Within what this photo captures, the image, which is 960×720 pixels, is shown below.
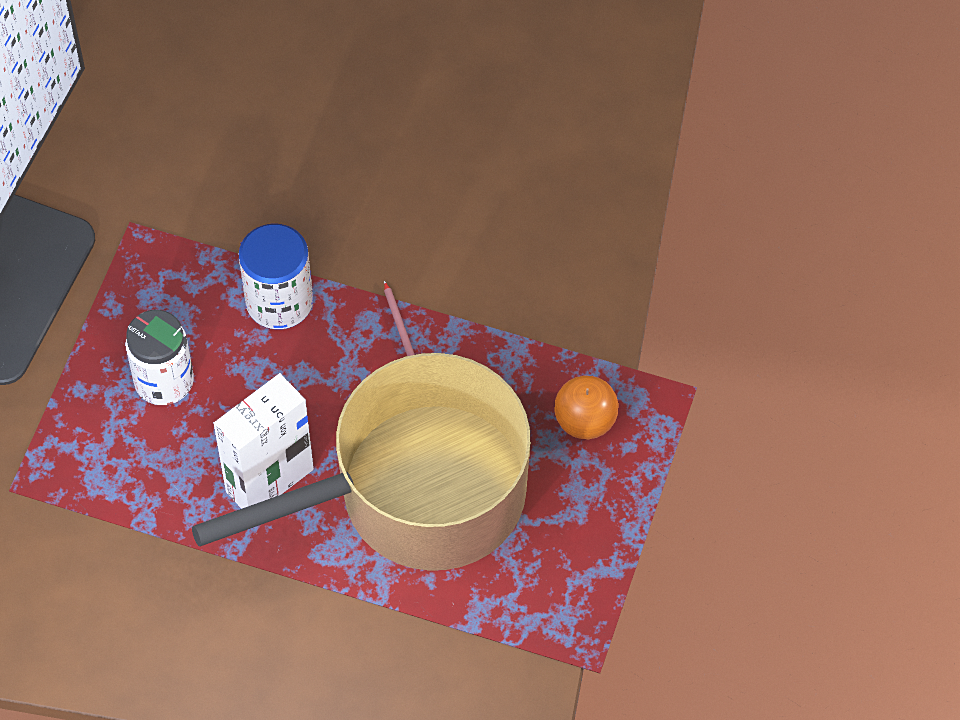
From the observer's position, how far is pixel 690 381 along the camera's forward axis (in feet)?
13.40

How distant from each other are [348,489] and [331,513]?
11.4 cm

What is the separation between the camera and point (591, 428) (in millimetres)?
3231

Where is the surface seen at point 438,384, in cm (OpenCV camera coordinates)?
(-4.4, 2.6, 324.6)

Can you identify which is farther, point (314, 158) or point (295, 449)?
point (314, 158)

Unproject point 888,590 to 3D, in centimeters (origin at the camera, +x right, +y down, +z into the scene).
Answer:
(52.6, 29.7, 394.1)

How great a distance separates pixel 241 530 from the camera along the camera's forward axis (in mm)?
3086

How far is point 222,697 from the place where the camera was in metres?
3.14

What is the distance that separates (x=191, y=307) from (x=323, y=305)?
0.14 meters

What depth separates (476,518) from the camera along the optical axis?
310.7cm

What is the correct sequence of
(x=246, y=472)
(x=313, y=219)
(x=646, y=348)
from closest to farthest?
(x=246, y=472)
(x=313, y=219)
(x=646, y=348)

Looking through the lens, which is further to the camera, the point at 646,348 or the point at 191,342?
the point at 646,348

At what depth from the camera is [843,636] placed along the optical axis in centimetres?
391.1

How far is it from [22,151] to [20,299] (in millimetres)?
164

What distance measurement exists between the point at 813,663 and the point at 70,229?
1.14 m

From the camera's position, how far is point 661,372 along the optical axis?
409.1 cm

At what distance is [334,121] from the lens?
11.370 feet
